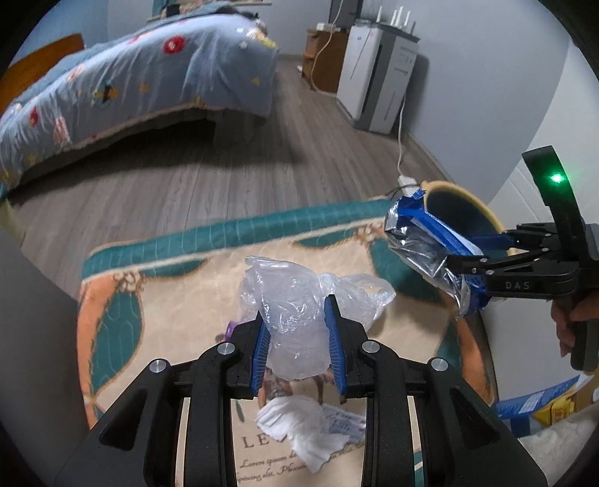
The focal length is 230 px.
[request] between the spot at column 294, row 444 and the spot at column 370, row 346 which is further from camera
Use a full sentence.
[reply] Given the spot at column 294, row 444 and the spot at column 370, row 346, the farther one from the lens is the spot at column 294, row 444.
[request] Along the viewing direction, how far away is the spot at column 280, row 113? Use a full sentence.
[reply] The camera sees the spot at column 280, row 113 at a depth of 106.0 centimetres.
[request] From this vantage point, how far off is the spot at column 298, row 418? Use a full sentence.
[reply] From the lens, the spot at column 298, row 418 is about 17.4 centimetres away.
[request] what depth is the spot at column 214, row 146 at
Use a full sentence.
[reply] The depth of the spot at column 214, row 146 is 80.6 centimetres.
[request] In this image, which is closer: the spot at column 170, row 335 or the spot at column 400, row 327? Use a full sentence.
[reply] Looking at the spot at column 170, row 335 and the spot at column 400, row 327, the camera sits closer to the spot at column 170, row 335.
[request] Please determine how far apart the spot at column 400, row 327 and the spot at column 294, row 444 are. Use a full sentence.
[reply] As the crow flies, the spot at column 400, row 327 to the spot at column 294, row 444 is 17.8 centimetres.
